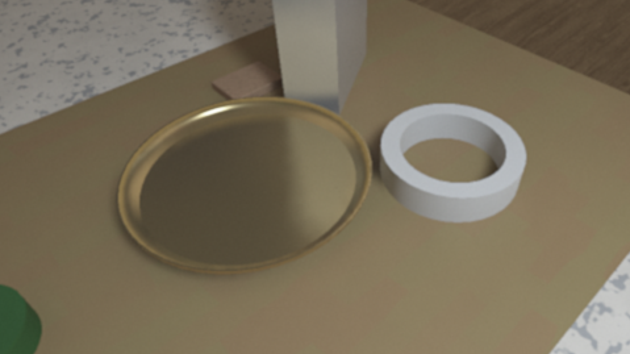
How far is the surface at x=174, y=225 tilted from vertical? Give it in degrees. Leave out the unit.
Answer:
90
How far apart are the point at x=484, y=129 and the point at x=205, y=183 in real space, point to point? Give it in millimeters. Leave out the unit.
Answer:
211
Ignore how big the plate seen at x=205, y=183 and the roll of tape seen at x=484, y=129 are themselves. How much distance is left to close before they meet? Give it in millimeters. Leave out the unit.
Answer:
7
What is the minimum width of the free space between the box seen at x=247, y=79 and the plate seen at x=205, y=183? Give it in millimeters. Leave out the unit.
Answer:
6
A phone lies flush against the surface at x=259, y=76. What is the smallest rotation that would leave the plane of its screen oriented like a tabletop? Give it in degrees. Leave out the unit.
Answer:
0
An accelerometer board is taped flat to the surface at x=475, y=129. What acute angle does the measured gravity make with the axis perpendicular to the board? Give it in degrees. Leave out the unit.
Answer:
90
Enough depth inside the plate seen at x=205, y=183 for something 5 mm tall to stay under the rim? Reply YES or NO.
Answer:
YES
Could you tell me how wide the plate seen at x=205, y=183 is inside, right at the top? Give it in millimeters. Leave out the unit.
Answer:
174
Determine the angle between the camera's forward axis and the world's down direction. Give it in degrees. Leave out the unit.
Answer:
46
